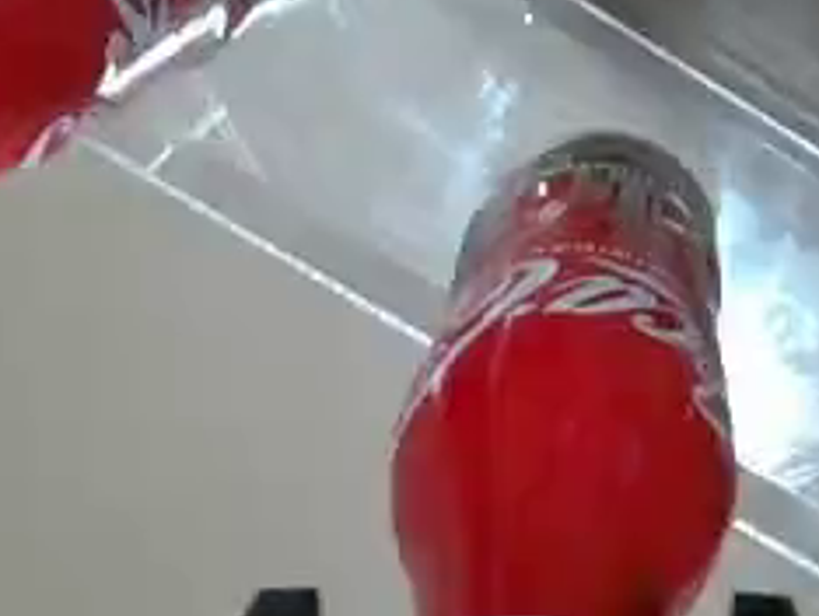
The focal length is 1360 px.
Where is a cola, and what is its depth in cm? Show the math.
Position in the image: (547, 509)
Edges: (398, 537), (716, 558)
Size in pixels = sqrt((716 - 398)^2 + (558 - 537)^2) = 319 px
Real size: about 4.2 cm
Depth = focal length * real size / size in pixels = 1360 * 4.2 / 319 = 17.9 cm
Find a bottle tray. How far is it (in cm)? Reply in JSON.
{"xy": [628, 61], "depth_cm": 29.8}
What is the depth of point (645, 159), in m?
0.29
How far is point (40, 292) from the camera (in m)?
0.48
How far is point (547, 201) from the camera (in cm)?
25.6
